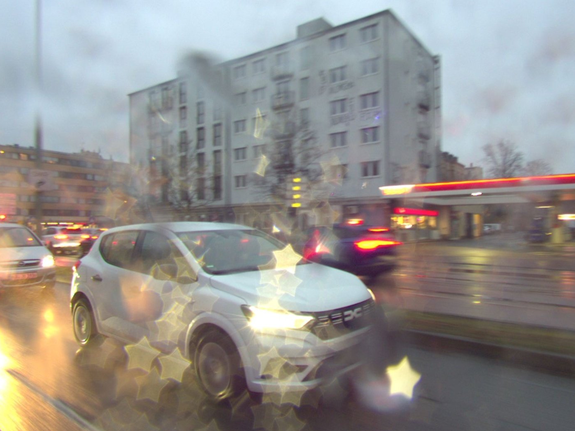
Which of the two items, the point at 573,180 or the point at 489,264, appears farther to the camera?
the point at 573,180

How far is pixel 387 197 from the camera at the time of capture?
31.0 metres

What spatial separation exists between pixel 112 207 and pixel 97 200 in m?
0.53

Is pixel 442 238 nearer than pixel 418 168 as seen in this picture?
No

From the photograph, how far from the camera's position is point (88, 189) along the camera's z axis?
1500cm

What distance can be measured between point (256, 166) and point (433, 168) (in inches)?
710

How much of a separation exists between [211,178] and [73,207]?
1218 inches

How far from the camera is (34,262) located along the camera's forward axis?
10.2 metres

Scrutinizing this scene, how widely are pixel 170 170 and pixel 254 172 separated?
26.8 feet

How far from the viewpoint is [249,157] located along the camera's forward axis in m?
42.0

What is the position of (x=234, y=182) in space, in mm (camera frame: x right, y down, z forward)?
(-5472, -3321, 43279)

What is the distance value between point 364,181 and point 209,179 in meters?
14.6

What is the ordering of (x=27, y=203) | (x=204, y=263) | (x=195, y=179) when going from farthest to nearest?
1. (x=195, y=179)
2. (x=27, y=203)
3. (x=204, y=263)

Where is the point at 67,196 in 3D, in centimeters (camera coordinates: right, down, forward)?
(-765, -66, 1483)

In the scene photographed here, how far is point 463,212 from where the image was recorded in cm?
4599

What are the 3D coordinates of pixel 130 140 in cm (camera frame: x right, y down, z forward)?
(-2038, -946, 5500)

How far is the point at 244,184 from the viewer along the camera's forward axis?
1777 inches

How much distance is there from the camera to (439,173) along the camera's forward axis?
1650 inches

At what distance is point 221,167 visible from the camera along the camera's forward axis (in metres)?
44.4

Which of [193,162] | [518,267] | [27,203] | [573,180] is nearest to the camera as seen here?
[27,203]

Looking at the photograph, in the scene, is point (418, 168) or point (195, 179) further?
point (195, 179)

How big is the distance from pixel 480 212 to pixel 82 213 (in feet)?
163

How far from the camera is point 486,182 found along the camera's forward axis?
26.7m
